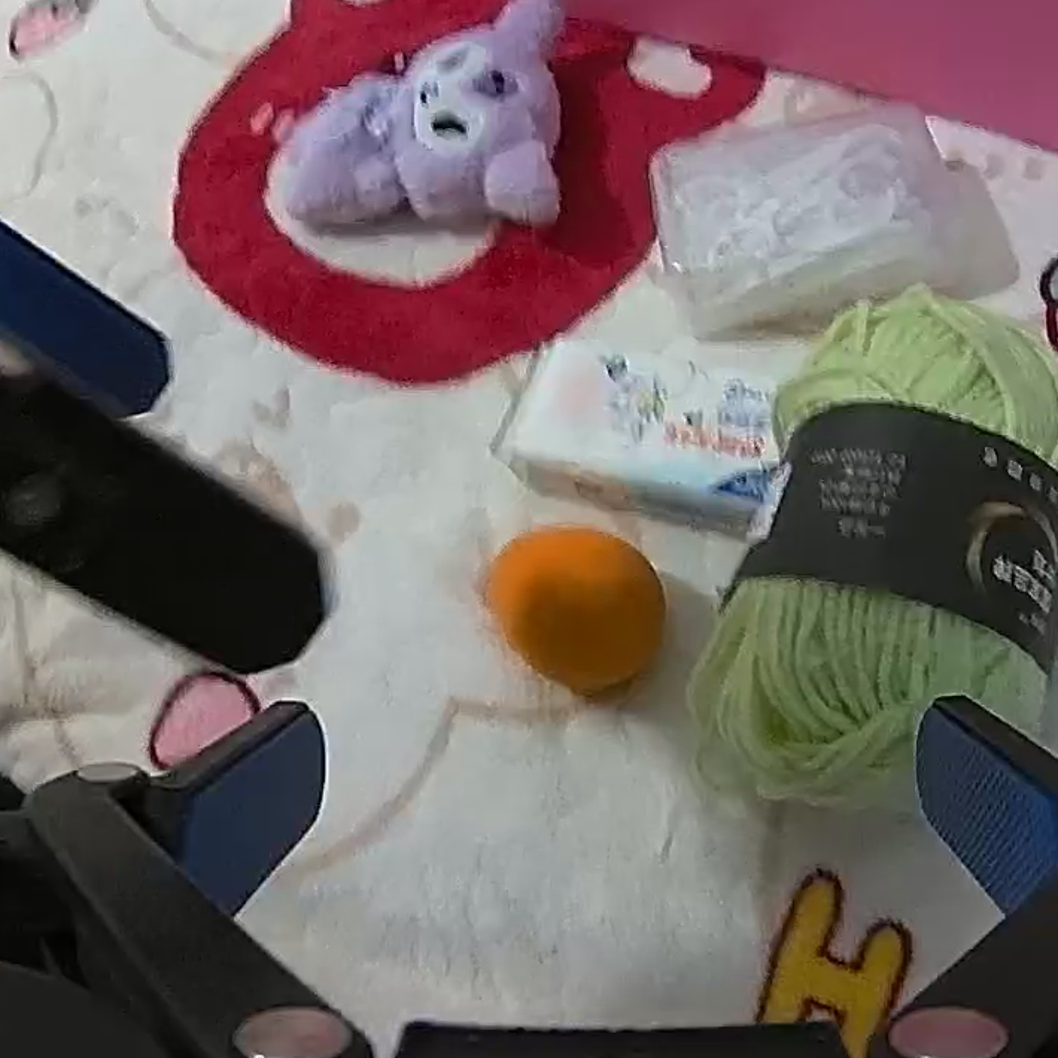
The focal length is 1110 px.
If you removed whichever of the purple plush seen at (426, 134) or the white packet seen at (650, 435) is further right in the image, which would remain?
the purple plush

If the green yarn seen at (902, 538) were turned to face toward the orange ball seen at (575, 626), which way would it face in the image, right or left?
left

If the wrist camera rolled 180 degrees about its lens axis, on which side of the white packet seen at (650, 435) would the purple plush seen at (426, 134) appear, left or right?
right

Is it a mistake to try to cover the pink box seen at (865, 18) with a cloth cut exactly to the outline of the green yarn seen at (902, 538)?
yes

If each half of the frame held a separate inventory, which half's inventory, right or left, would contain the green yarn seen at (902, 538)?
right

